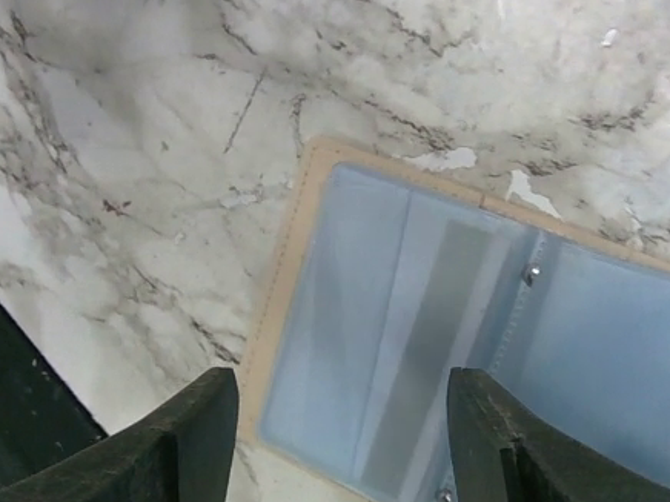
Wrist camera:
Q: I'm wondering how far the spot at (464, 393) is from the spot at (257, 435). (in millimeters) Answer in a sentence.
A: The distance is about 124 millimeters.
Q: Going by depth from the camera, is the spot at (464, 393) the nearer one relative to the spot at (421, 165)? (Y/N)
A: Y
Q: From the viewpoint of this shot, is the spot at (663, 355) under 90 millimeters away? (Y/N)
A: N
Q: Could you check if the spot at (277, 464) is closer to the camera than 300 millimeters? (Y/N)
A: Y
